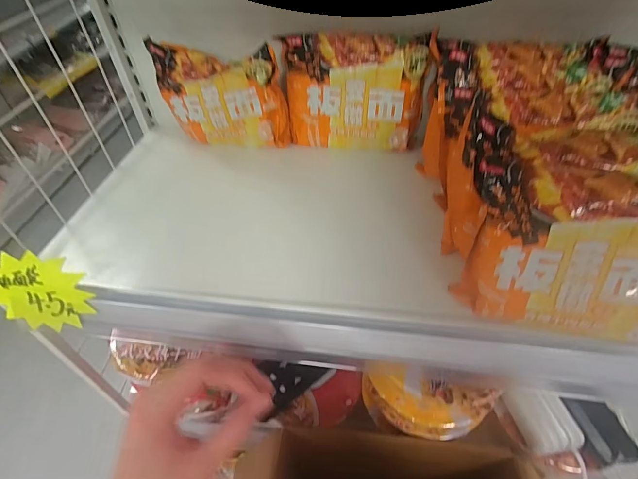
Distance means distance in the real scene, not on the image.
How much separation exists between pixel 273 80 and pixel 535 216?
32.2cm

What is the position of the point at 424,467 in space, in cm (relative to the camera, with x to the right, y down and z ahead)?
(19.2, 41.5, 68.8)

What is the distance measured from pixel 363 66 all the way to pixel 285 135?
134mm

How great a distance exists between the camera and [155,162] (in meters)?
0.51

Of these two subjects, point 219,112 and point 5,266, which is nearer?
point 5,266

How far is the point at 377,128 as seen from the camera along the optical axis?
470mm

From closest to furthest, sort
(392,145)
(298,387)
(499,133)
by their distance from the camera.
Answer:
(499,133)
(392,145)
(298,387)

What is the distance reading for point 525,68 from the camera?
1.217 feet

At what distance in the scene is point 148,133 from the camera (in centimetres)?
55.1

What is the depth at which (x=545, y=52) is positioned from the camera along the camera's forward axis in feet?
1.31

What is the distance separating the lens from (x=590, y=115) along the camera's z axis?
1.085 feet

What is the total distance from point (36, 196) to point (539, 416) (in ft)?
2.18

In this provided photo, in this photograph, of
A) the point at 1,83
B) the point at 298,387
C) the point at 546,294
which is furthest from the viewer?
the point at 298,387

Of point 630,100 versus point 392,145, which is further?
point 392,145

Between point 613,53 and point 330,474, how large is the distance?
29.27 inches

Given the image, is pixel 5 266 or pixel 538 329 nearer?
pixel 538 329

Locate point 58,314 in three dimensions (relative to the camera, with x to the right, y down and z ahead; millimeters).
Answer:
(-246, 71, 356)

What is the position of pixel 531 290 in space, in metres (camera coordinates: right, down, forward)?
(0.158, 0.038, 0.281)

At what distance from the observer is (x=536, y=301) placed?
0.931 ft

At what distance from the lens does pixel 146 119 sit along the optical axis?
0.57 metres

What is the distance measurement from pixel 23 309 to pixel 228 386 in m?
0.25

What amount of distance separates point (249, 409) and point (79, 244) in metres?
0.28

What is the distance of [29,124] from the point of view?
15.28 inches
